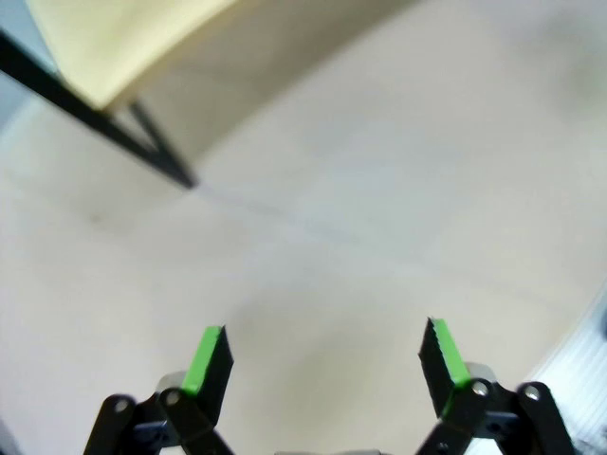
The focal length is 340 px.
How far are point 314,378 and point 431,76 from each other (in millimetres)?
310

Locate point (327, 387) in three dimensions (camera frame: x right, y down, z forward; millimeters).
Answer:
(21, 140, 291)

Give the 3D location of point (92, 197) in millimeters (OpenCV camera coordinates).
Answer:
(-208, -34, 293)

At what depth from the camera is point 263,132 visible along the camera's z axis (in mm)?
298

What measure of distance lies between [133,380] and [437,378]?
29.2 centimetres

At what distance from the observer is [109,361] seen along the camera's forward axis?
0.932 feet

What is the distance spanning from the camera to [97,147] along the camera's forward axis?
29.6 cm

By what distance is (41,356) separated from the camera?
0.280 m

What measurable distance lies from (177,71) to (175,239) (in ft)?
0.546

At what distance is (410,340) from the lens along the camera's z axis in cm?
29.5

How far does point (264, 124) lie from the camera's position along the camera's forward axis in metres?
0.299

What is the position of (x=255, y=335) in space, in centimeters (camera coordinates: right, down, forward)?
(-4.3, 9.0, 29.1)

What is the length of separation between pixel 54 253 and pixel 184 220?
0.504 ft

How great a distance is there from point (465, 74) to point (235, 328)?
336 millimetres

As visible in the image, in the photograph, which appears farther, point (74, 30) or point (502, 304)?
point (502, 304)

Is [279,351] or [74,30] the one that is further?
[279,351]

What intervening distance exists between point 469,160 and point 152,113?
0.310 metres

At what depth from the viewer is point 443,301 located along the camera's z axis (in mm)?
297

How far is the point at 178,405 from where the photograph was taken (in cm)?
8.5

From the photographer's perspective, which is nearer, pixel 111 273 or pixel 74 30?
pixel 74 30

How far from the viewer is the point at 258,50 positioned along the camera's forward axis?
30.2 centimetres
